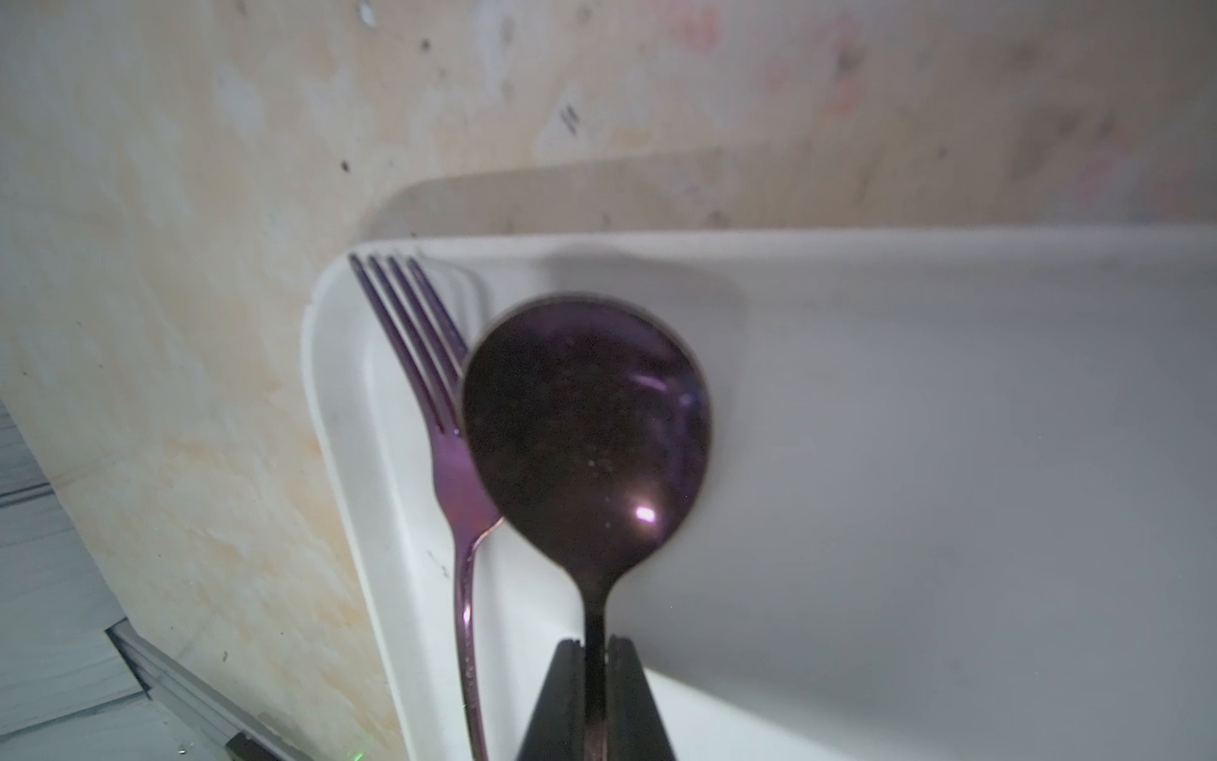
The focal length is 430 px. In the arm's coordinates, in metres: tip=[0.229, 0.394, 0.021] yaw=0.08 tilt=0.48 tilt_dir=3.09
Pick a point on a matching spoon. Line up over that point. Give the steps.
Matching spoon: pixel (587, 422)
Spot straight below the gripper: (625, 637)
Offset right in the image ≈ -0.006 m
Offset up in the image ≈ 0.051 m
Image right, in the arm's axes = (cos(yaw), sin(yaw)) = (cos(0.08), sin(0.08)) = (0.997, 0.080)
Image up, in the arm's axes = (-sin(yaw), cos(yaw)) = (-0.080, 0.997)
Move = offset right × image right + offset up × image up = -0.006 × (0.997, 0.080) + 0.051 × (-0.080, 0.997) = (-0.010, 0.050) m
New position = tip + move = (0.229, 0.394) + (-0.010, 0.050) = (0.219, 0.444) m
Distance to move = √((-0.010)² + 0.050²) = 0.051 m
Lined up already (within 0.02 m)? 0.051 ≥ 0.02, so no
